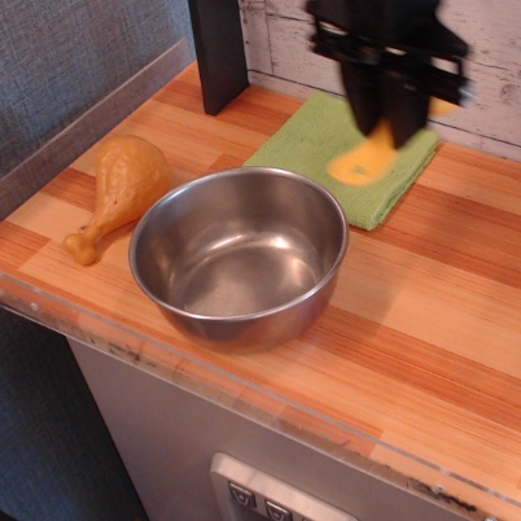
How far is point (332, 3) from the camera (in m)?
0.422
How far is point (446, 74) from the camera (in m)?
0.396
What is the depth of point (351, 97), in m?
0.432
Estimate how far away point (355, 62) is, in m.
0.414
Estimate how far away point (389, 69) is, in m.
0.412
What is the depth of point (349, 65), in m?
0.416
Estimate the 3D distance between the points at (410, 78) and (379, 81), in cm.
4.4
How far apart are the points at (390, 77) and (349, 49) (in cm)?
3.2
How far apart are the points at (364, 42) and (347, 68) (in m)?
0.024
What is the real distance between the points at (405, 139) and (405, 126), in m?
0.010
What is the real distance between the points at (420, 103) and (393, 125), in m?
0.021
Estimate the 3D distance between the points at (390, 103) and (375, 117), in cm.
3.6
